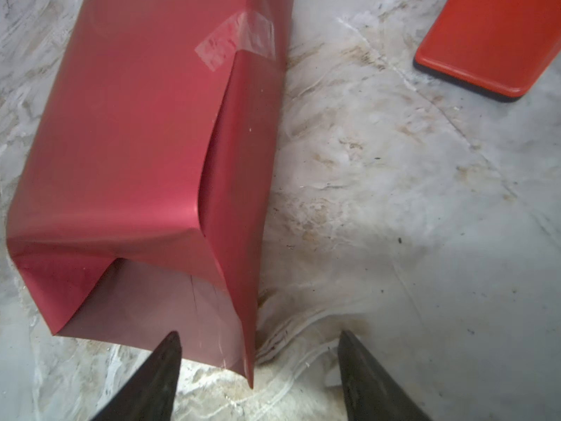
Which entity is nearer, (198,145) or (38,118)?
(198,145)

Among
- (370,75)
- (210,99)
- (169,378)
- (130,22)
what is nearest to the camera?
(169,378)

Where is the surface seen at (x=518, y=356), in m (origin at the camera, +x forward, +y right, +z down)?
(0.120, 0.110, 0.063)

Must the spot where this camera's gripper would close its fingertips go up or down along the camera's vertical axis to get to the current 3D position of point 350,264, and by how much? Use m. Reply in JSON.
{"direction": "up", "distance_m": 0.020}

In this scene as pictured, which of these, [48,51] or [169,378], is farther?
[48,51]

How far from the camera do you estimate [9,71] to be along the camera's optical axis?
312mm

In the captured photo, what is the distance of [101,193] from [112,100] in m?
0.050

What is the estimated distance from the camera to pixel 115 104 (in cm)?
11.4

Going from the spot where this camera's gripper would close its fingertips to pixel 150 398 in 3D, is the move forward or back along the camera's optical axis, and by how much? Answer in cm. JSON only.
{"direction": "back", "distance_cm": 2.8}

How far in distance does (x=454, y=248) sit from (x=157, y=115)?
0.165m

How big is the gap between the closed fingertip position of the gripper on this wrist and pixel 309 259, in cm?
6.6

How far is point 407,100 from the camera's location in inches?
6.37

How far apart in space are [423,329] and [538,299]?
5.2cm

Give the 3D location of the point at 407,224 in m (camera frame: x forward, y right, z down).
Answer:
(0.144, 0.073, 0.008)

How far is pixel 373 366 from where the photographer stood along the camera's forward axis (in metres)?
0.077

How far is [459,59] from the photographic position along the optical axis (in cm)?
14.2

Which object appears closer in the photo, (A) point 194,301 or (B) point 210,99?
(B) point 210,99

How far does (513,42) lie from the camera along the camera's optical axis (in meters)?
0.123

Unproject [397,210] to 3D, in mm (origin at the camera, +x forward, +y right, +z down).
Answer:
(147, 69, 0)

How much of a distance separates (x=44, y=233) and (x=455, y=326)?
213 mm

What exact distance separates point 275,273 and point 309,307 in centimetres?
2.8

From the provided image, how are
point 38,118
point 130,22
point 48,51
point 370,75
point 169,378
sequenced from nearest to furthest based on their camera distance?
point 169,378 < point 130,22 < point 370,75 < point 38,118 < point 48,51

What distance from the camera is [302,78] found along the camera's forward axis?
185 millimetres

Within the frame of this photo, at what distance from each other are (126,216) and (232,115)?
6.1cm

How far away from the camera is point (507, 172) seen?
0.456 ft

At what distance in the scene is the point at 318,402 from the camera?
0.434 feet

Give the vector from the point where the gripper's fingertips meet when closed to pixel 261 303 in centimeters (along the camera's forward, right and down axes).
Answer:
(5.7, -0.4, 0.7)
